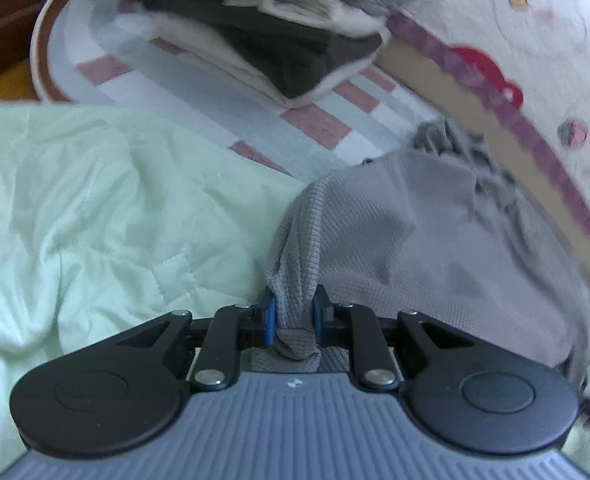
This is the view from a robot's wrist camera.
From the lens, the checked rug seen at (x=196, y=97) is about 26.7 centimeters away.
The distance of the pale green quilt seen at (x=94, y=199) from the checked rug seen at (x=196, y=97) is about 17.4 centimeters.
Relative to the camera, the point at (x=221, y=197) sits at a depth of 18.8 centimeters.
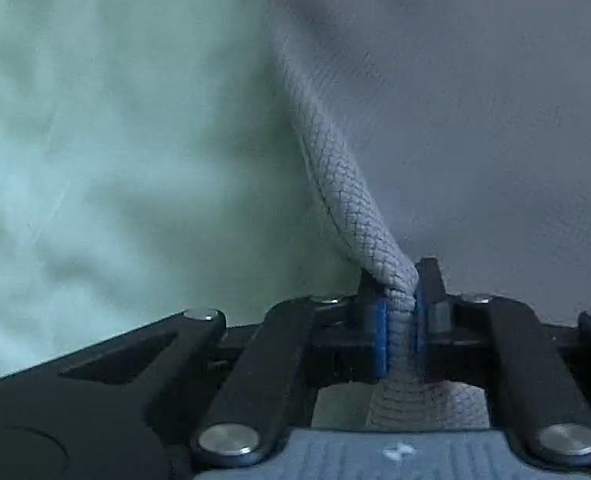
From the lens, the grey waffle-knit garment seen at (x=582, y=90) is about 28.3 centimeters away.
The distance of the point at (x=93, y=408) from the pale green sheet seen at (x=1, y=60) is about 18.4 centimeters.
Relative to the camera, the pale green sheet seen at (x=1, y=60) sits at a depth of 20.4 centimeters.
